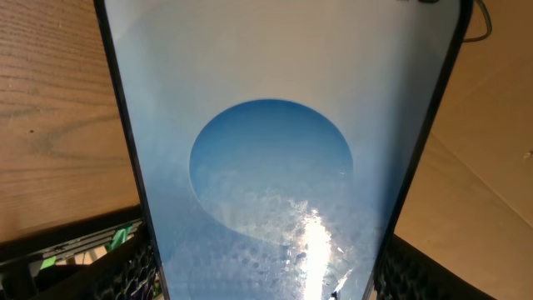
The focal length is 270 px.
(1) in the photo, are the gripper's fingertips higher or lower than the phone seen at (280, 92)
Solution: lower
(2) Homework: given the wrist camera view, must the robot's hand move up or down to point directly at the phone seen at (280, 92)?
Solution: up
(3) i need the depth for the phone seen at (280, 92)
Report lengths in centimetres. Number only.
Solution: 6.6
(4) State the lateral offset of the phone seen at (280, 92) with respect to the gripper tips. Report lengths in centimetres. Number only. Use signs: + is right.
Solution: 0.4
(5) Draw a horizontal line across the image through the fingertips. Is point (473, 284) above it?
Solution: no
